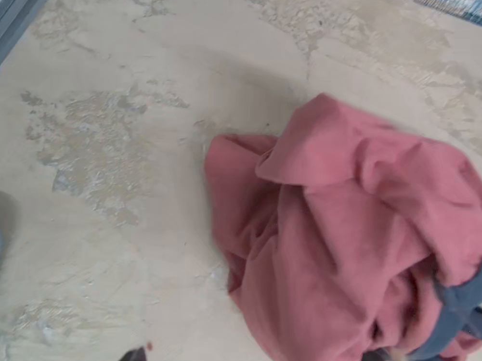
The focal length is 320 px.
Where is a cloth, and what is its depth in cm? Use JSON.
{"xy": [354, 211], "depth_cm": 16.1}
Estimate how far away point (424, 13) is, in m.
0.390
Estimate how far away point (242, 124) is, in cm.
29.4
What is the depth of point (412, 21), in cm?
38.1
